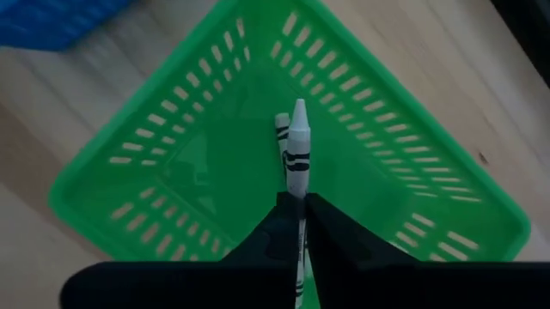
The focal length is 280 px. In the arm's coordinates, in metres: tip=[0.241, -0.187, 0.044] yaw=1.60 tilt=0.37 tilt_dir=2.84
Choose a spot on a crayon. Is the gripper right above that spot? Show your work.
Crayon: pixel (297, 146)
Where the gripper would land: (285, 189)
Error right in the image ≈ -0.004 m
Error up in the image ≈ 0.022 m
Image right, in the arm's axes = (cos(yaw), sin(yaw)) = (cos(1.60), sin(1.60)) = (-0.029, 1.000)
Image up, in the arm's axes = (-sin(yaw), cos(yaw)) = (-1.000, -0.029)
Move = error right × image right + error up × image up = -0.004 × (-0.029, 1.000) + 0.022 × (-1.000, -0.029) = (-0.022, -0.005) m
Target = tip + move = (0.241, -0.187) + (-0.022, -0.005) = (0.219, -0.192) m
Length of the move = √((-0.022)² + (-0.005)²) = 0.023 m
Lined up (within 0.02 m)? 0.023 ≥ 0.02, so no
